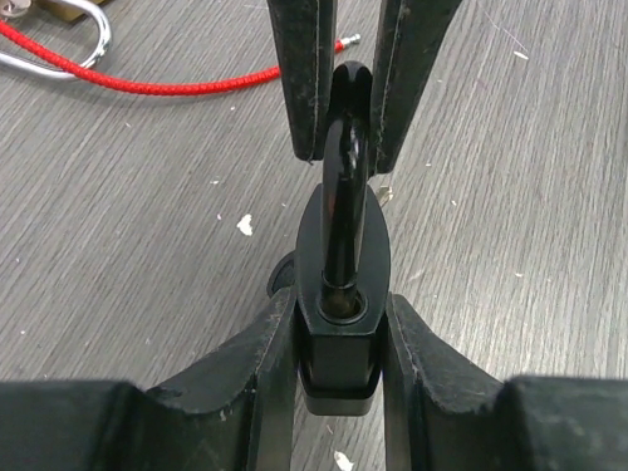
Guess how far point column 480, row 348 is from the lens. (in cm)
19.7 centimetres
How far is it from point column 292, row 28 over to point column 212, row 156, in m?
0.169 metres
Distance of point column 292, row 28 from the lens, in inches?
3.0 inches
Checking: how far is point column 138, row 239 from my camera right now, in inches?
8.6 inches
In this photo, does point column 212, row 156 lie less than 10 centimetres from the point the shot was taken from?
no
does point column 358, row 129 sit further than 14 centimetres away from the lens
no
